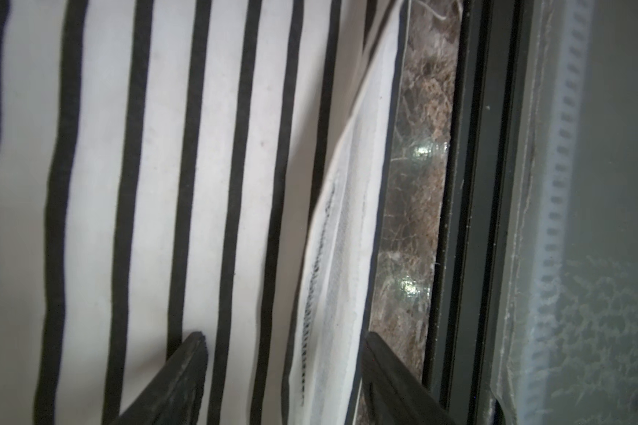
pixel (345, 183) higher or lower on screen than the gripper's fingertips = higher
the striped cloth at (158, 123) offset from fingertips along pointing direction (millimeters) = 29
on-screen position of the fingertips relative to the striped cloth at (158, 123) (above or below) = below
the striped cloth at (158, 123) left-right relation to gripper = left
